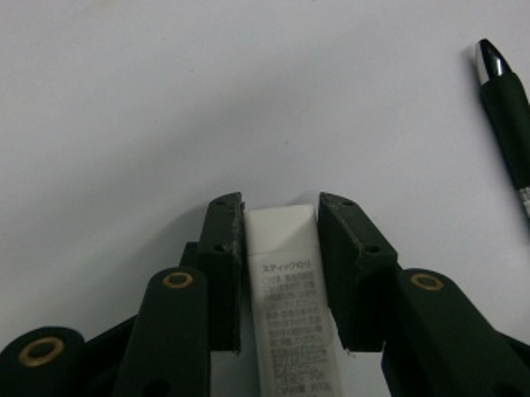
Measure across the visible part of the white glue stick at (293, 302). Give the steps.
Physical size ≈ 1.8 cm
Endpoints: (253, 307), (325, 299)
Size in pixels = √((325 − 253)² + (307 − 299)²) = 72 px
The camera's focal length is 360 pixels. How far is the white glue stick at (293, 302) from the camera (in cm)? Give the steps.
Depth = focal length × physical size ÷ size in pixels = 360 × 1.8 ÷ 72 = 9.0 cm
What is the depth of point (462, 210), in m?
0.120
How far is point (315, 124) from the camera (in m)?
0.125
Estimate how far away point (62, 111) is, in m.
0.123
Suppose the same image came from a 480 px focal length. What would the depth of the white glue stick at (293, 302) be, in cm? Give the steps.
Depth = focal length × physical size ÷ size in pixels = 480 × 1.8 ÷ 72 = 12.0 cm
